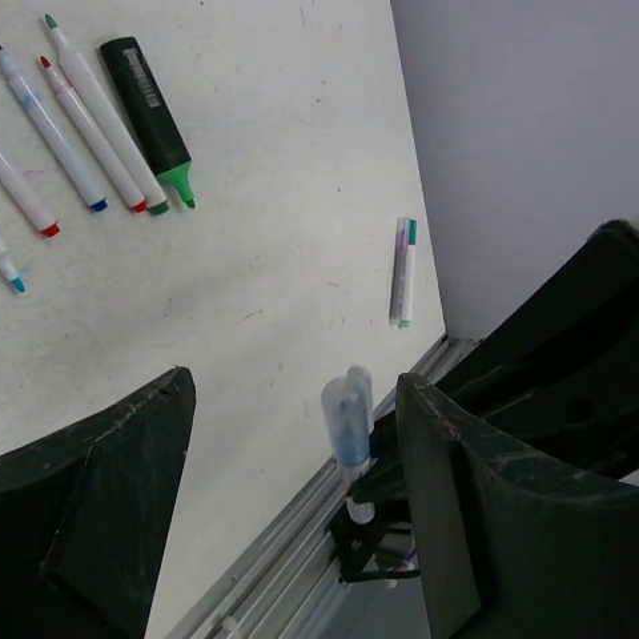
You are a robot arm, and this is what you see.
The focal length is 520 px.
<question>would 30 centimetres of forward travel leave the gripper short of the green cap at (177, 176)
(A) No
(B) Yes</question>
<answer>(A) No</answer>
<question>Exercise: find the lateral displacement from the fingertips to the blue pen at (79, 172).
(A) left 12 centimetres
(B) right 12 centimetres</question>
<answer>(A) left 12 centimetres</answer>
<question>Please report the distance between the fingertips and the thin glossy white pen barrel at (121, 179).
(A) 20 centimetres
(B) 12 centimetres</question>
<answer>(A) 20 centimetres</answer>
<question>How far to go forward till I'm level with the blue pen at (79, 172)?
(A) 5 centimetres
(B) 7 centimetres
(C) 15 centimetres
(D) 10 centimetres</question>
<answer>(C) 15 centimetres</answer>
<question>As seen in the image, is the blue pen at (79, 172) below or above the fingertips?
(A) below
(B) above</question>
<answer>(B) above</answer>
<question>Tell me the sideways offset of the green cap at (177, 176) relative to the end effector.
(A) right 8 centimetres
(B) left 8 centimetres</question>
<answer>(B) left 8 centimetres</answer>
